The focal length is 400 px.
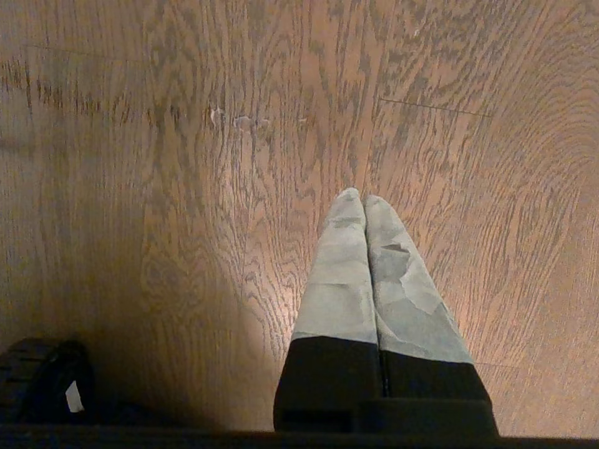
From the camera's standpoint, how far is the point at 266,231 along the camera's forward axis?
52.1 cm

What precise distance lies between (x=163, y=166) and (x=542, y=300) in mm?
539

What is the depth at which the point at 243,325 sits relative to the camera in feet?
1.863

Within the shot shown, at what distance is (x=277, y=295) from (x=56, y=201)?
0.306 m

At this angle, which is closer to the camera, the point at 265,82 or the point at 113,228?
the point at 265,82

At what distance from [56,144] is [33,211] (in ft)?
0.318

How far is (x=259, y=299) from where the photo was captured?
0.553 metres

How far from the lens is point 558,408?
59.4 centimetres

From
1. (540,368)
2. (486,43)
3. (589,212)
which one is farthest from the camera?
(540,368)

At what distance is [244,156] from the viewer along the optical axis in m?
0.490

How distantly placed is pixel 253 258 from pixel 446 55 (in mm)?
341

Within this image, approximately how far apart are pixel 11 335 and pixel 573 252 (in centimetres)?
79.2

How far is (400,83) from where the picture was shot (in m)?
0.453

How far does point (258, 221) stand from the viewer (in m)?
0.517

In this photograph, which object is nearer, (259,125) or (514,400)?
(259,125)

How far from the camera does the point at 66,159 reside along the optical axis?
50.2 centimetres

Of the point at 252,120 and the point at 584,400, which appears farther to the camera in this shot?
the point at 584,400

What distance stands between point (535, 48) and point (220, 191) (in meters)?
0.404

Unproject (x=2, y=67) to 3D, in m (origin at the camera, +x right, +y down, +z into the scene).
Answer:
(-0.337, -0.179, 0.470)

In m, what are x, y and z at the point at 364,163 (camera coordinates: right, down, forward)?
(0.080, -0.074, 0.486)

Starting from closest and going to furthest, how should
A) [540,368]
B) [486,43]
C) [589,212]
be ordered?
[486,43] → [589,212] → [540,368]

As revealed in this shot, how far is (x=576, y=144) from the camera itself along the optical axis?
1.529 ft

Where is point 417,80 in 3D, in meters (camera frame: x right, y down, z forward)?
(0.135, -0.166, 0.451)
